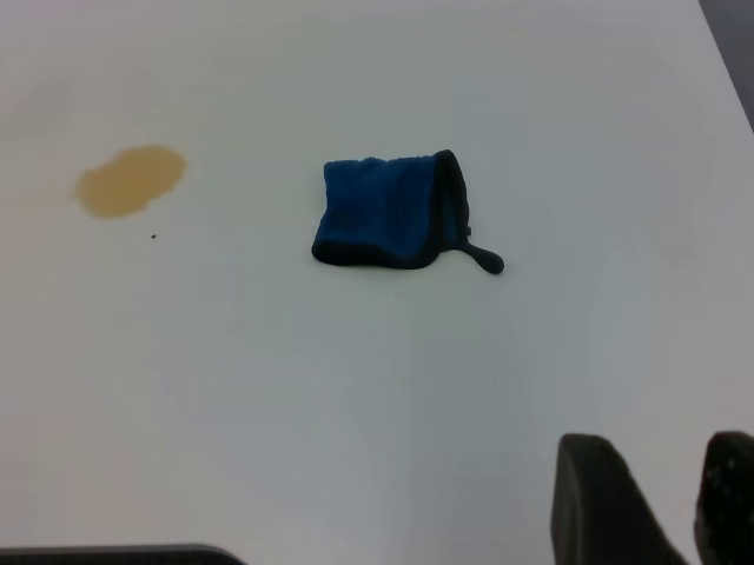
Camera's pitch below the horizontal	57 degrees
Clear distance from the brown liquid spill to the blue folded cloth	5 inches
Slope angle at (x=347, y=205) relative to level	9 degrees
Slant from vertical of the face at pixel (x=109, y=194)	90 degrees
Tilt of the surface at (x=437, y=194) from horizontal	20 degrees
